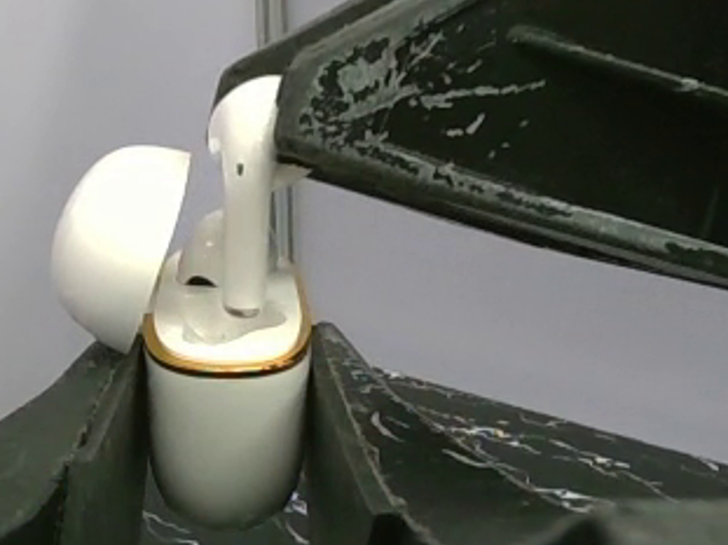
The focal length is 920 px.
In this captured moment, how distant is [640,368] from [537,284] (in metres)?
0.12

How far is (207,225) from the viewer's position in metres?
0.12

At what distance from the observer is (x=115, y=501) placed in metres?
0.10

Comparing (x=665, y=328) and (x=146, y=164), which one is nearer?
(x=146, y=164)

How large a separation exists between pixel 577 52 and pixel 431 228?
85.0 cm

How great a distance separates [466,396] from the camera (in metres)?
0.91

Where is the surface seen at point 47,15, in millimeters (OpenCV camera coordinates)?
(-281, -230, 775)

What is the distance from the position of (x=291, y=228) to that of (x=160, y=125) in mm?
230

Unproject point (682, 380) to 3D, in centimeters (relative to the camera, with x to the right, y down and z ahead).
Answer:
(28.1, 9.5, 86.7)

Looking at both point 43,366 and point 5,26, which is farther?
point 43,366

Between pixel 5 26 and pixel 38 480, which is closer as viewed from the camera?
pixel 38 480

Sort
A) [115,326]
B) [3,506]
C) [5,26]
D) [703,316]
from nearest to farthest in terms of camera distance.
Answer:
[3,506] < [115,326] < [5,26] < [703,316]

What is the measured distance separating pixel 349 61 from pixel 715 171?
0.06 metres

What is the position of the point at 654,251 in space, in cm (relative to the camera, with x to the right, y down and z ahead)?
(3.9, -0.3, 13.1)

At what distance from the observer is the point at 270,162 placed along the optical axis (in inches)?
4.53

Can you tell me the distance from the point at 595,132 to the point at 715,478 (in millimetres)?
707

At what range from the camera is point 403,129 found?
4.57 inches

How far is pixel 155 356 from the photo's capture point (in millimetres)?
113

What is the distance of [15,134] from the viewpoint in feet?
2.53

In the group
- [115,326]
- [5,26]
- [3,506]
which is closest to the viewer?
[3,506]

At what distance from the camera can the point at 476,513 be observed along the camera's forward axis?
0.08 meters

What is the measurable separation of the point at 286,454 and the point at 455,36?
0.06m

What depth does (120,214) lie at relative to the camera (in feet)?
0.36
